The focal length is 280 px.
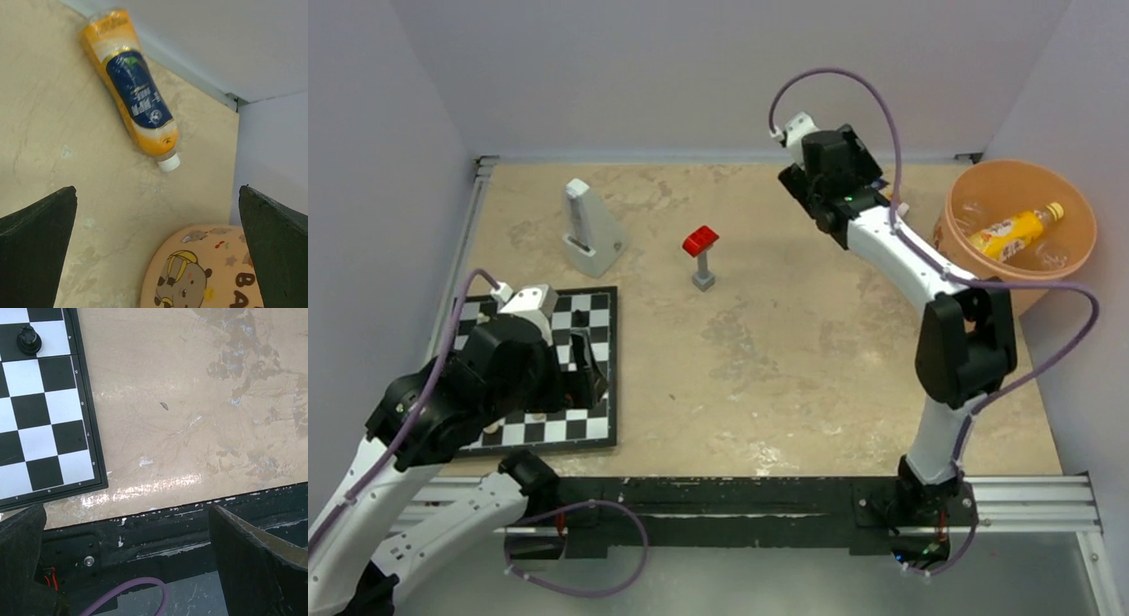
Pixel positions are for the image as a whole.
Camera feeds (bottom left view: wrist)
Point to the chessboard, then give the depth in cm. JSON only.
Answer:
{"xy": [20, 411], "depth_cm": 28.8}

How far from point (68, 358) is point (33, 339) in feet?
0.16

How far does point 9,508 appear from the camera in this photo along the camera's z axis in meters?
0.30

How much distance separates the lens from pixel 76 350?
30.1 cm

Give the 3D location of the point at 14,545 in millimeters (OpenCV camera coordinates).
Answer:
(-54, 32, 103)

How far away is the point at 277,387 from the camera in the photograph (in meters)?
0.43

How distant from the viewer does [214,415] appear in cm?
39.5

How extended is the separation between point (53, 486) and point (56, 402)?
96 millimetres

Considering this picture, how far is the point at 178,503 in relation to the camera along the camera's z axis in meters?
0.39

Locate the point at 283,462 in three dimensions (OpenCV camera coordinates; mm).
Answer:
(208, 1, 451)

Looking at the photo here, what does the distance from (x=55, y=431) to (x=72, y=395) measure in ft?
0.15

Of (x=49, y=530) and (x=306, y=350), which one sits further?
(x=306, y=350)

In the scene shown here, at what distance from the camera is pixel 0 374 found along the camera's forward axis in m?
0.28

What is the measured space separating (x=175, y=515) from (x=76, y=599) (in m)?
0.17

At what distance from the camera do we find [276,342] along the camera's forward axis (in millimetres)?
416

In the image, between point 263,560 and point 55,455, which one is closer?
point 263,560

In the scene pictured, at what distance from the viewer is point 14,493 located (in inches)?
11.68

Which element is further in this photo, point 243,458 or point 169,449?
point 243,458
